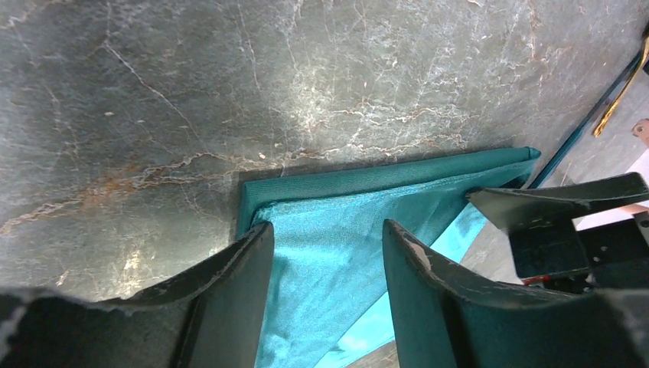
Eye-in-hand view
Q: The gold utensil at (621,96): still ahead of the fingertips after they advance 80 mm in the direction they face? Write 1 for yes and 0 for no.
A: 1
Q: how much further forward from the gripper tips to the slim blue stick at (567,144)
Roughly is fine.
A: 156 mm
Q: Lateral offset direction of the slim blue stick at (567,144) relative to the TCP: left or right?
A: Right
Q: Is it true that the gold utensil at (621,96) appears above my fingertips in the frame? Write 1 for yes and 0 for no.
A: 1
